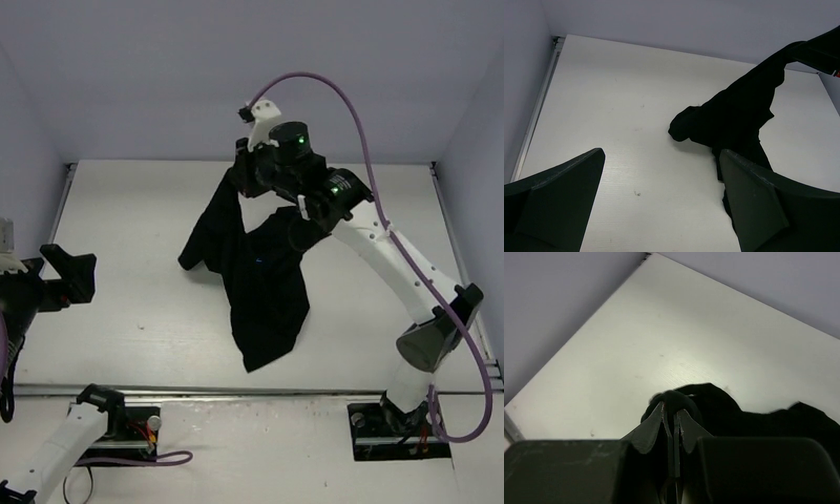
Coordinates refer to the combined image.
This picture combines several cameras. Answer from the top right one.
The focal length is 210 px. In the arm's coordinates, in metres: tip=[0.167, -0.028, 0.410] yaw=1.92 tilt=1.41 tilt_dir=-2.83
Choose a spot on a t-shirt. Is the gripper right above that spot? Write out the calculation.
T-shirt: pixel (735, 118)
Spot straight below the gripper: (632, 218)
Offset right in the picture: about 0.202 m
Offset up in the picture: about 0.195 m
Picture right, in the arm's axes = (cos(yaw), sin(yaw)) = (cos(1.92), sin(1.92)) = (-0.342, 0.940)
Picture up, in the arm's axes = (-sin(yaw), cos(yaw)) = (-0.940, -0.342)
Move = offset right * picture right + offset up * picture up = 0.202 * (-0.342, 0.940) + 0.195 * (-0.940, -0.342) = (-0.252, 0.123) m
Target = tip + move = (0.167, -0.028) + (-0.252, 0.123) = (-0.085, 0.095) m
Length of the move = sqrt((-0.252)^2 + 0.123^2) = 0.280 m
Lined up (within 0.02 m)? 0.280 >= 0.02, so no
